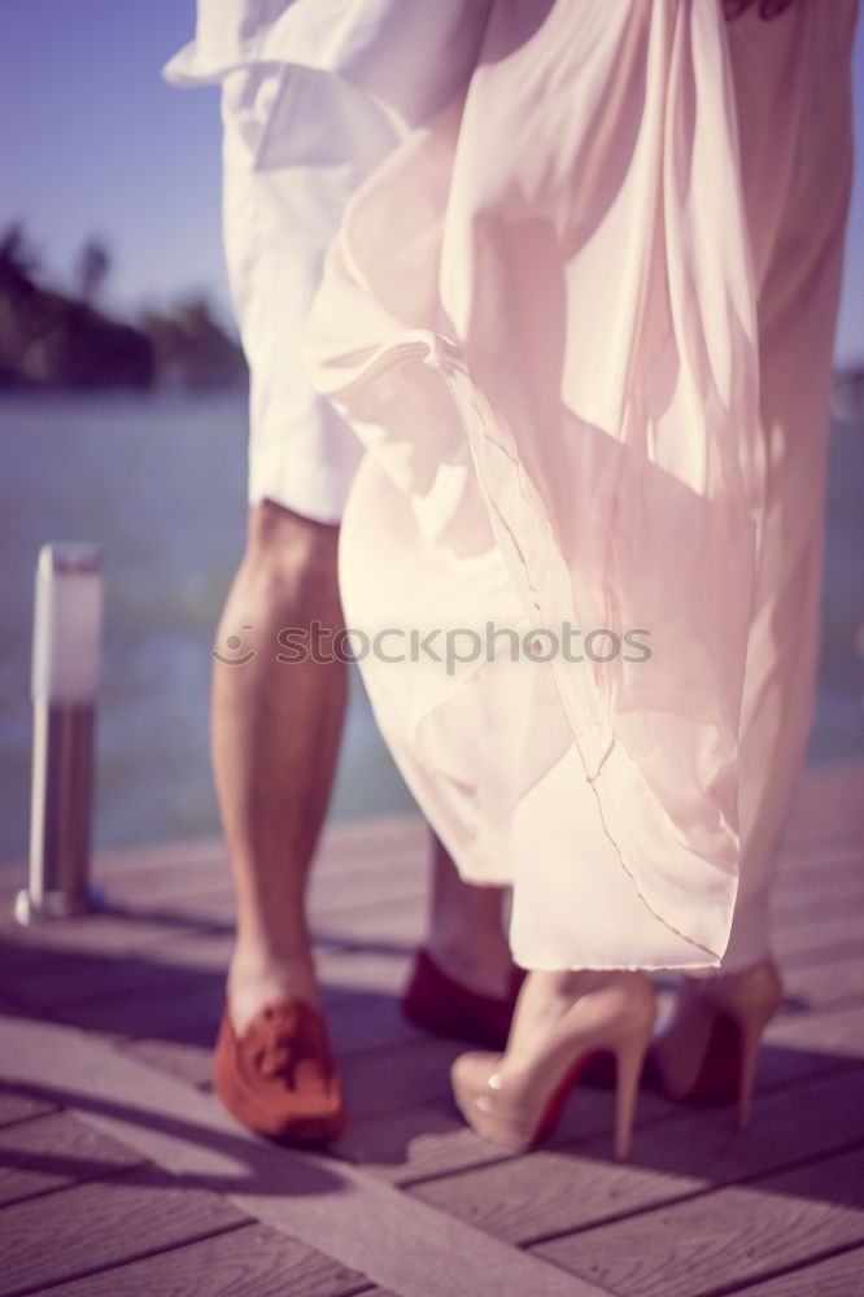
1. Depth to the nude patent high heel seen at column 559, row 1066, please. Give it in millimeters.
The nude patent high heel seen at column 559, row 1066 sits about 1835 mm away.
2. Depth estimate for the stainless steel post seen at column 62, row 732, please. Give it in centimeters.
Close to 249 cm.
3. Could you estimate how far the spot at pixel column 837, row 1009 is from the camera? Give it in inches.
Roughly 88 in from the viewpoint.
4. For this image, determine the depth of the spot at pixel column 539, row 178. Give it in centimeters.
It's 173 cm away.
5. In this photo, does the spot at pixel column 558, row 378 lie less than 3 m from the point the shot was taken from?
Yes
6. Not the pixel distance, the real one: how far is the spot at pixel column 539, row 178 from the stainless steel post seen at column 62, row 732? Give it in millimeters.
Best guess: 1022 mm.
